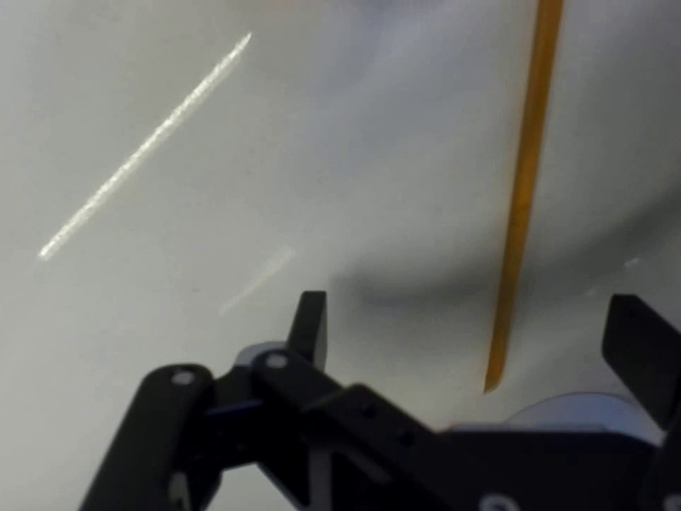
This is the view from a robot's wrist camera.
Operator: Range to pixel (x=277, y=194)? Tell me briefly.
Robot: The depth of pixel (x=277, y=194) is 0.161 m.
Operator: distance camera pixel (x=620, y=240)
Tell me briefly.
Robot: The distance from the camera to pixel (x=620, y=240) is 0.175 m.
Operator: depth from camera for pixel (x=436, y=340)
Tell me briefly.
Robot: Relative to the camera, pixel (x=436, y=340) sits at a depth of 0.199 m.
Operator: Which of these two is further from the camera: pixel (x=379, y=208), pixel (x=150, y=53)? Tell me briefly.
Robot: Depth comparison of pixel (x=379, y=208) and pixel (x=150, y=53): the farther is pixel (x=379, y=208).
